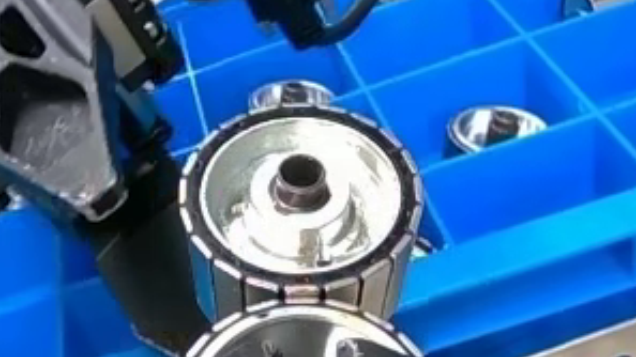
Estimate how far from the lens the metal roller at column 300, row 199 is. (in cm)
=> 10.4 centimeters.
What's the metal roller at column 300, row 199's width? (in cm)
=> The metal roller at column 300, row 199: about 3.0 centimeters.
